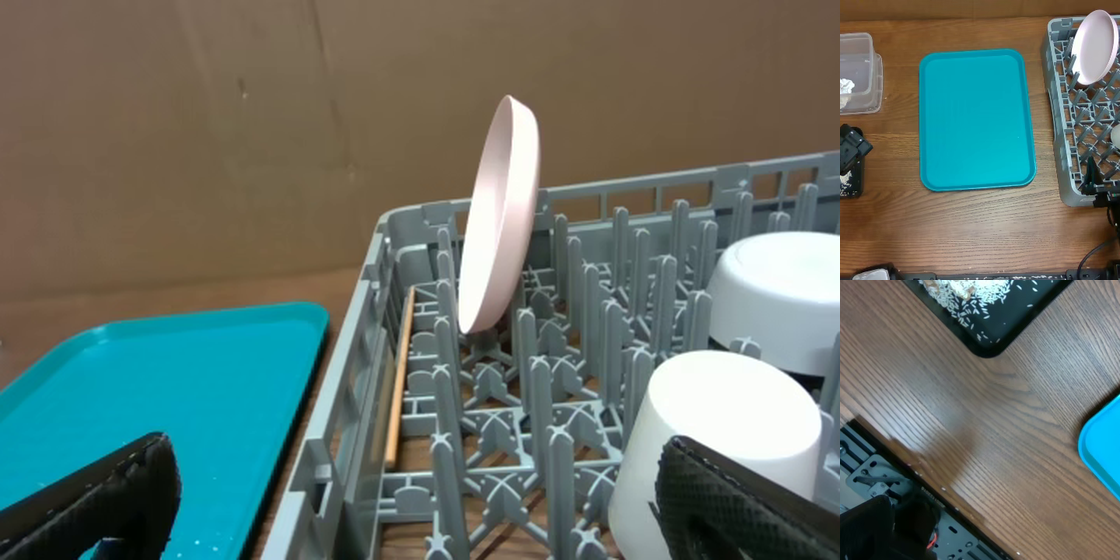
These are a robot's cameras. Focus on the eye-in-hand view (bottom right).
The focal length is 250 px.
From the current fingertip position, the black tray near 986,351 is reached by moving 36 millimeters left, 11 millimeters up and 253 millimeters forward.
